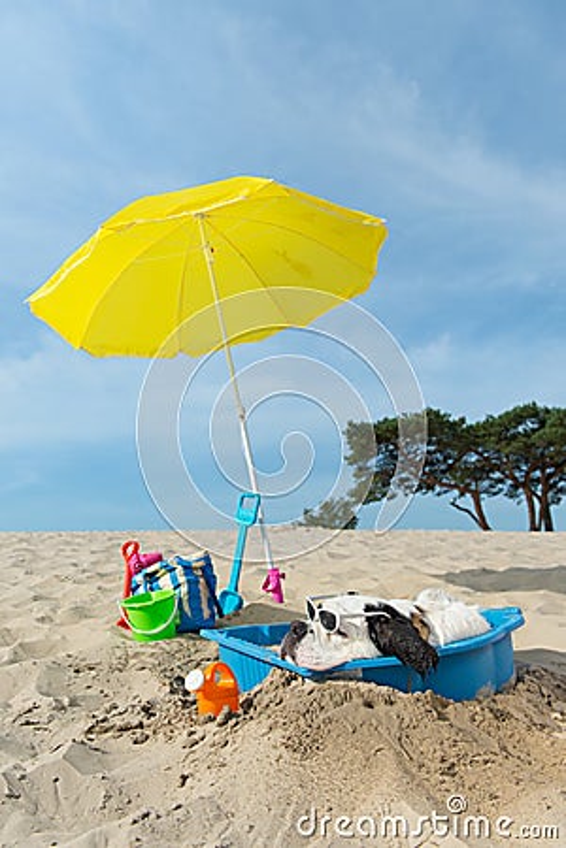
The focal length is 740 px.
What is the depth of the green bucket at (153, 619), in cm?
357.0
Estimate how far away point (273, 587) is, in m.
4.13
